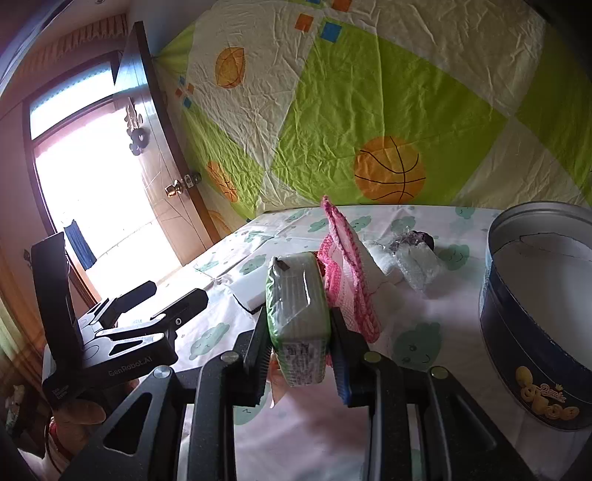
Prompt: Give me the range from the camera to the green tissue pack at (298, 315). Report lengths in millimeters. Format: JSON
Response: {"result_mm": 95}

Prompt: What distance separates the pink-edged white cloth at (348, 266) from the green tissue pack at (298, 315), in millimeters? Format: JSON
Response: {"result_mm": 63}

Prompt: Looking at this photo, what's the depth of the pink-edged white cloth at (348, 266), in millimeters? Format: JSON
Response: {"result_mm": 147}

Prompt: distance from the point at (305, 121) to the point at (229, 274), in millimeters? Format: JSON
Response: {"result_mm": 349}

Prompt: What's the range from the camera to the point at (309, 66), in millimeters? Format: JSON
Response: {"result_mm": 324}

